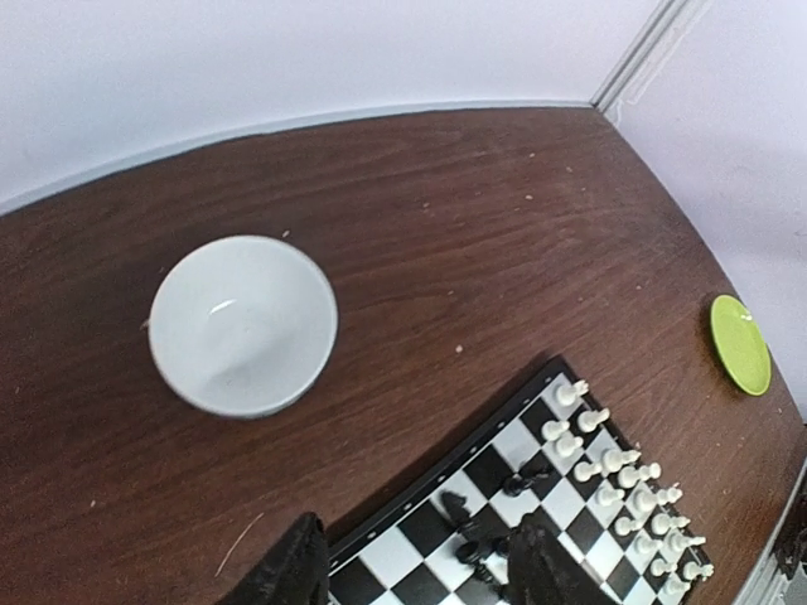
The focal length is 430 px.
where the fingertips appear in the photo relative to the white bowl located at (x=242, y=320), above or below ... below
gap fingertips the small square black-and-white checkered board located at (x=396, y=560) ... 190 millimetres
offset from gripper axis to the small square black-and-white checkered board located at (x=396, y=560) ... 14 millimetres left; 163 millimetres down
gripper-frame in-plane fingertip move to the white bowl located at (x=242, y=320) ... 128 millimetres left; 37 millimetres down
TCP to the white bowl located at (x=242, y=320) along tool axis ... 198 millimetres
